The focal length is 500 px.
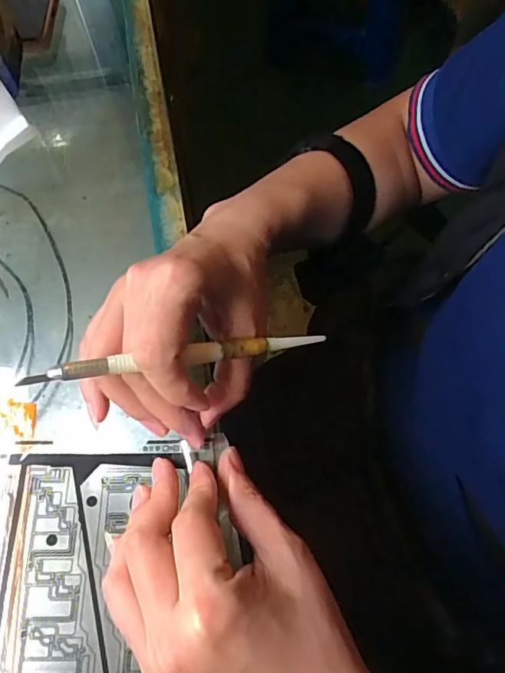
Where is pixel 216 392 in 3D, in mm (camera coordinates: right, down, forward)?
(-18, 28, 252)

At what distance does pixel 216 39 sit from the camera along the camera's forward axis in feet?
4.26

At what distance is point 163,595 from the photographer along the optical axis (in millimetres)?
198

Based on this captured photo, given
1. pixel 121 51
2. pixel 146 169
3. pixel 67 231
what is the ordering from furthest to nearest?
pixel 121 51, pixel 67 231, pixel 146 169

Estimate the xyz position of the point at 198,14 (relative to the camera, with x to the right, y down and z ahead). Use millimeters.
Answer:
(-133, -792, 1224)

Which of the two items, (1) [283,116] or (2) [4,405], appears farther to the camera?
(1) [283,116]

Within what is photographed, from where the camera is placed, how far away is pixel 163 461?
255mm

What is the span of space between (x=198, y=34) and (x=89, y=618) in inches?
54.12

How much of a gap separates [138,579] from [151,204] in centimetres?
23.1

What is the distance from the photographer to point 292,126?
1.58 m

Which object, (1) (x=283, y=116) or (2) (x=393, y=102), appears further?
(1) (x=283, y=116)

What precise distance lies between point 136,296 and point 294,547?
13.5 centimetres

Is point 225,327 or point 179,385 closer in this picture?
point 179,385

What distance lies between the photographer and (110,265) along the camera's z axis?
20.35 inches

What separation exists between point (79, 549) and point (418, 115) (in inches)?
13.75

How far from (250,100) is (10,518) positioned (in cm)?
146.9

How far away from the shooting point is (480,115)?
0.30 metres

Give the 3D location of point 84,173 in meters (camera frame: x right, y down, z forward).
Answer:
(-0.187, -0.181, 0.553)

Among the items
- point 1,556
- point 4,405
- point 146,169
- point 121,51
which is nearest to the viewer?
point 1,556

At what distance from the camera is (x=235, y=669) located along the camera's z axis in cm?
18.1

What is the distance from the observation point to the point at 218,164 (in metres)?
1.68

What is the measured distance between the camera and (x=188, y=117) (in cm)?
147.2

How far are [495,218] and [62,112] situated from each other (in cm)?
51.3
